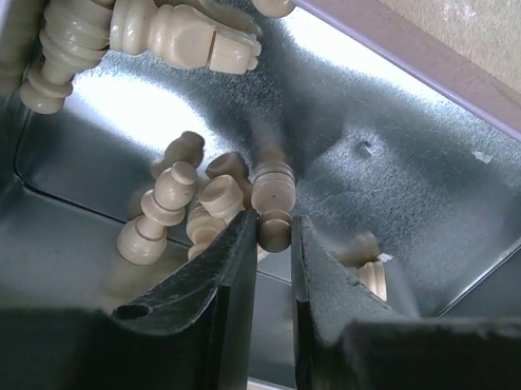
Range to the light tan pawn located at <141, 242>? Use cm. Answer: About 15.7 cm.
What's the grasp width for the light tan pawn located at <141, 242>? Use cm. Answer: Somewhere near 1.4 cm.
